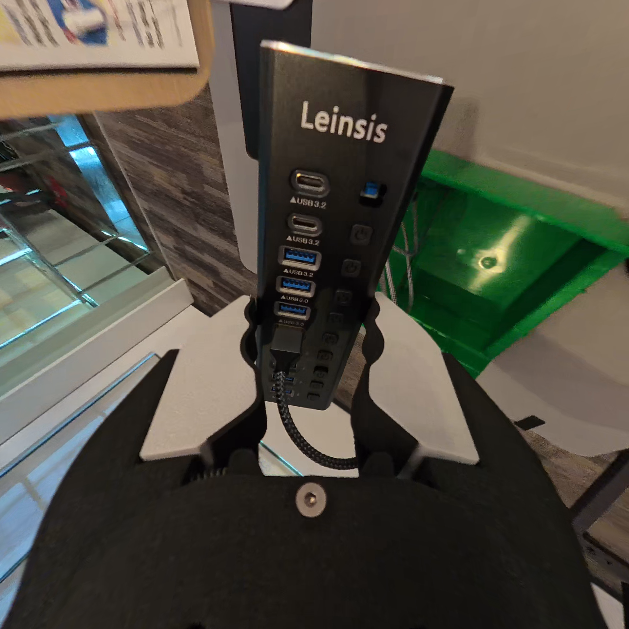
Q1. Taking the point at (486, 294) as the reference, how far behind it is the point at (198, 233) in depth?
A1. 184.8 cm farther.

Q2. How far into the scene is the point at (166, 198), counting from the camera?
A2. I'd say 213.1 cm.

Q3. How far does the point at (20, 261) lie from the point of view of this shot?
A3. Maybe 375.3 cm.

